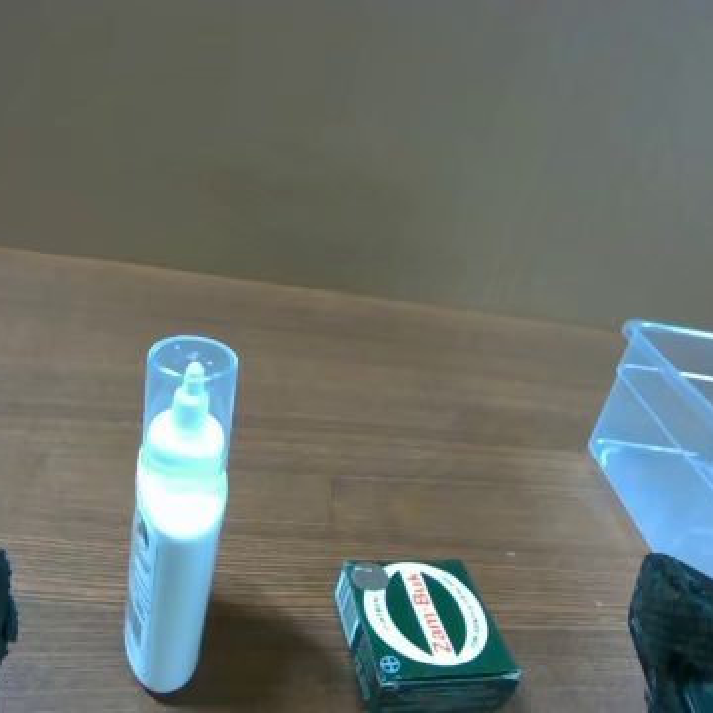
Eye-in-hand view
[request] What planar move lines the claw up with the small green box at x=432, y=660, no forward motion, in metres?
[reply] 0.044 m to the right and 0.153 m down, then it's aligned.
[request] How far ahead, along the approach direction, is the small green box from the gripper fingers, in metres?
[reply] Approx. 0.110 m.
[request] Is it a move to the right to line the TCP up with the bottle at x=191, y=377? True or false?
[reply] false
